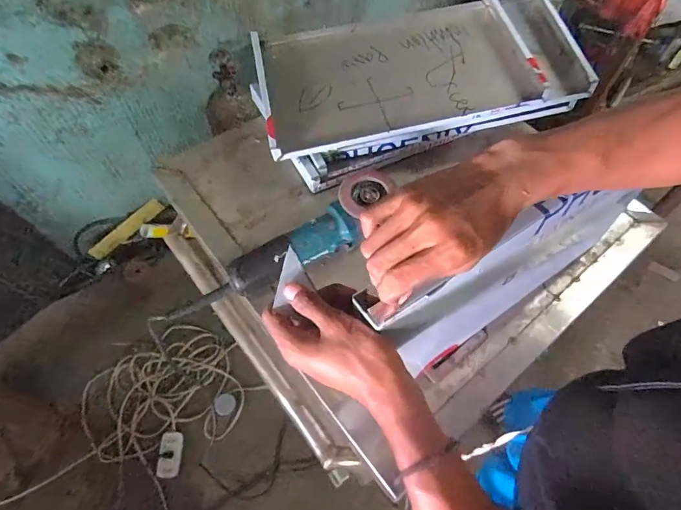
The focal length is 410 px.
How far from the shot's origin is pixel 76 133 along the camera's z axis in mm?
1169

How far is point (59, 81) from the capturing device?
1070 millimetres

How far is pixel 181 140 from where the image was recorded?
1.326m

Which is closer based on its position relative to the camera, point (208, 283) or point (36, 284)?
point (208, 283)

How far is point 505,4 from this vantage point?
0.823m

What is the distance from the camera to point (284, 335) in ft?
1.122

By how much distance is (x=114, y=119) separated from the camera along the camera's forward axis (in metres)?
1.192

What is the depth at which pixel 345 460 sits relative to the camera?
61.7cm

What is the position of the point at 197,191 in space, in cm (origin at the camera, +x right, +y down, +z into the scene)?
(-25.1, -11.4, 75.3)

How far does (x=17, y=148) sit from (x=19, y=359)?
2.346 ft

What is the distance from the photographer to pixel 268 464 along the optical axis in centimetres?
125.3

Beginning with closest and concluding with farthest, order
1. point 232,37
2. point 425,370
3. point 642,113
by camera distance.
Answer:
point 642,113 → point 425,370 → point 232,37

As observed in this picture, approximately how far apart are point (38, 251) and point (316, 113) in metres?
1.100

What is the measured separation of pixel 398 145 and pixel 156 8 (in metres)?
0.742

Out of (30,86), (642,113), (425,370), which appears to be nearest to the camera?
(642,113)

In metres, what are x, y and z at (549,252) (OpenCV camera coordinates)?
(0.377, -0.005, 0.716)

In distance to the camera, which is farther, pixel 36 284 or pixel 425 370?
pixel 36 284

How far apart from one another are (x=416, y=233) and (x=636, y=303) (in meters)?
1.546

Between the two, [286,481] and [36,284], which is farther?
[36,284]

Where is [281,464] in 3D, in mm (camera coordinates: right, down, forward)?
(-176, 633, 1261)

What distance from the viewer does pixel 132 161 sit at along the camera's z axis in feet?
4.315

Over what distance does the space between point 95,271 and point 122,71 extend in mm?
714

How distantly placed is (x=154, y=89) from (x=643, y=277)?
67.88 inches
